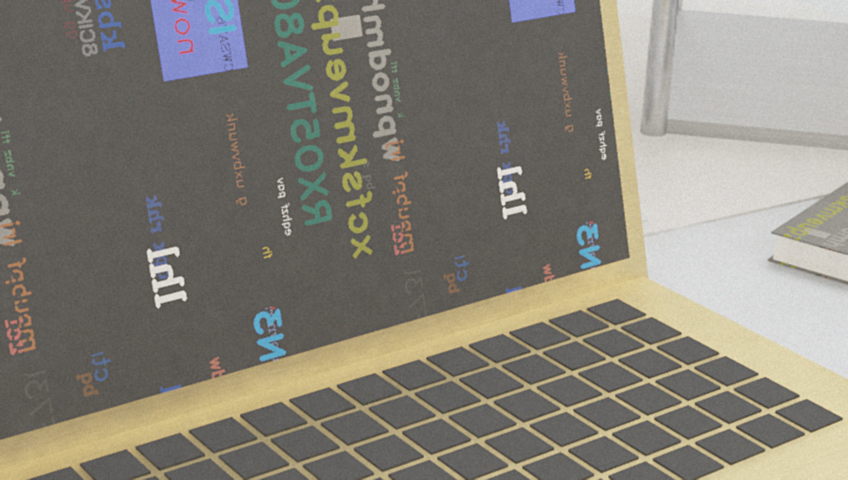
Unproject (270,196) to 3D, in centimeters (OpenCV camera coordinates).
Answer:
(-5.2, -1.5, 54.7)

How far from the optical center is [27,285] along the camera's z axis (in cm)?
49.9

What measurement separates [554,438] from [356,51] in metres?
0.150

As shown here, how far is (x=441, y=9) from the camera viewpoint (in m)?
0.584

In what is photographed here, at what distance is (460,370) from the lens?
56.7 cm

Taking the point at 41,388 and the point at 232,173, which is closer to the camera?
the point at 41,388

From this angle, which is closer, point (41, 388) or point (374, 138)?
point (41, 388)

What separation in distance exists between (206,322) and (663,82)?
0.366 metres

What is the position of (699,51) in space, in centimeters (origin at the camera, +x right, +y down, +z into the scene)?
(16.2, -11.1, 95.8)

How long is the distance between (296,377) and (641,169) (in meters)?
0.291

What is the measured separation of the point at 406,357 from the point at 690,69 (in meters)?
0.405

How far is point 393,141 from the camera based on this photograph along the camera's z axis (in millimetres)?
575

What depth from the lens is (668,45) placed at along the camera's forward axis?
0.820 metres

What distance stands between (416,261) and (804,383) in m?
0.143

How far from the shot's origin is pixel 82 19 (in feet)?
1.656

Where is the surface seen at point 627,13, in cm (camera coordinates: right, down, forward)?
(13.3, -14.8, 106.3)

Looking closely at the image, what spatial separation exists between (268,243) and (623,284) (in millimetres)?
162

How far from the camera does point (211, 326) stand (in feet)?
1.763

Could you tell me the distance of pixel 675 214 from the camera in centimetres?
74.1

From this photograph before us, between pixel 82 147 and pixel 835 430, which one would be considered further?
pixel 835 430

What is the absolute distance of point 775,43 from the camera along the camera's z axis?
38.59 inches
